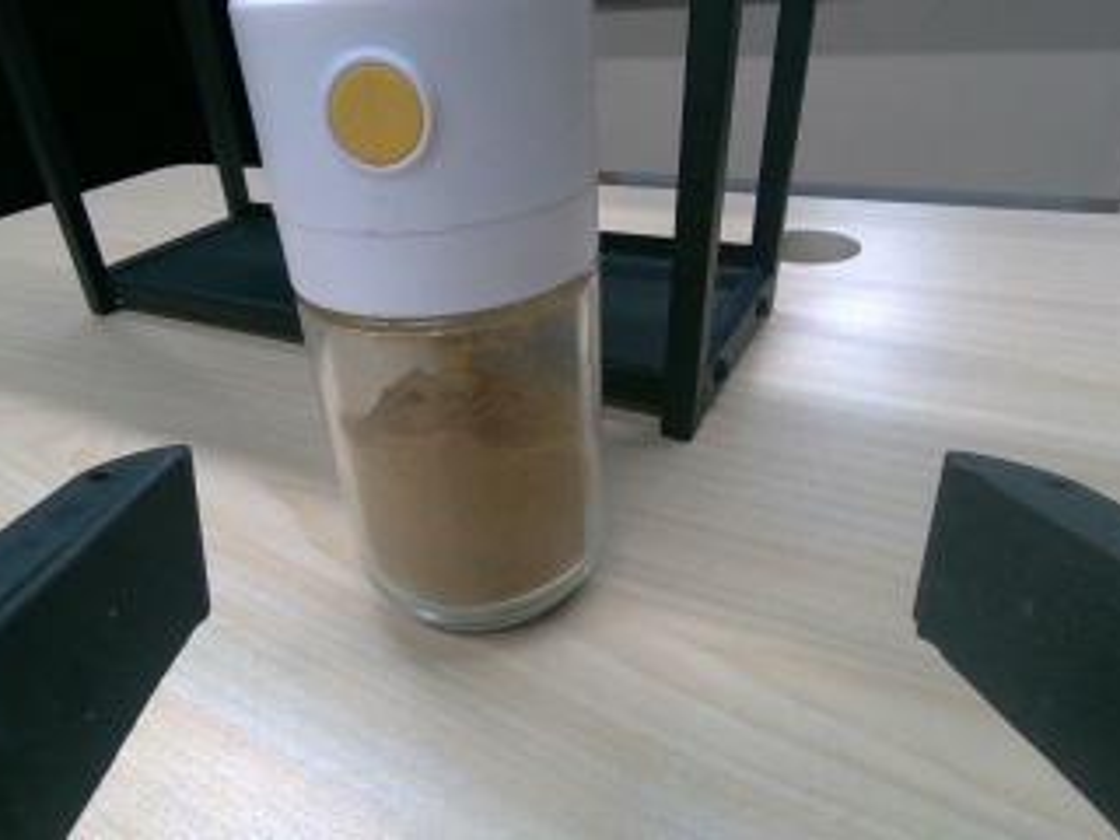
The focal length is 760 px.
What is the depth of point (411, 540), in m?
0.130
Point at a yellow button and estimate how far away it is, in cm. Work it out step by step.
Position in the image: (376, 106)
Edge pixels: (376, 64), (376, 166)
Size in pixels = 166 − 64 = 102 px
Physical size ≈ 1.2 cm
Depth = focal length × physical size ÷ size in pixels = 760 × 1.2 ÷ 102 = 8.9 cm
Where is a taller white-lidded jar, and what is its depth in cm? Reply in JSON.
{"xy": [421, 96], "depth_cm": 9.2}
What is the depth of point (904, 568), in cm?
14.9
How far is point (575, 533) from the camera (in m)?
0.138
